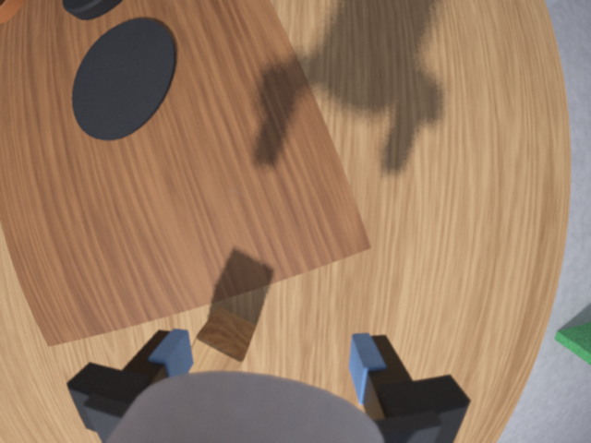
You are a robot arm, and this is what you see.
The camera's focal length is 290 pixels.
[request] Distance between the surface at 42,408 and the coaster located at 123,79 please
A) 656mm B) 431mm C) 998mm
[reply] B
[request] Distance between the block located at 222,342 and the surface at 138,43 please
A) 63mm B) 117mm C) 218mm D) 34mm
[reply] C
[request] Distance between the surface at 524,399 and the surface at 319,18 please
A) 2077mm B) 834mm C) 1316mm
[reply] A
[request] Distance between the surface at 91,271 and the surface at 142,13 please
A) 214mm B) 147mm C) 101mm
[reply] A
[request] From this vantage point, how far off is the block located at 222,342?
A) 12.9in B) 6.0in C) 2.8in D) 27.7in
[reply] B
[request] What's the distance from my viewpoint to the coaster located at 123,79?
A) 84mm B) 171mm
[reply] B
